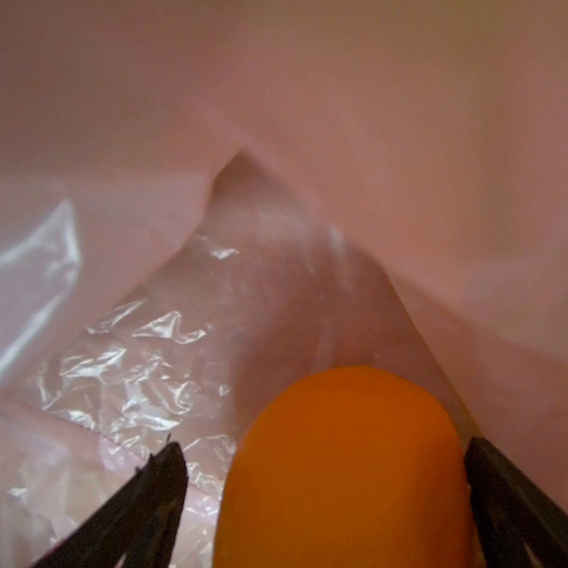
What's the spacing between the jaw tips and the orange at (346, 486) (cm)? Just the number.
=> 1.9
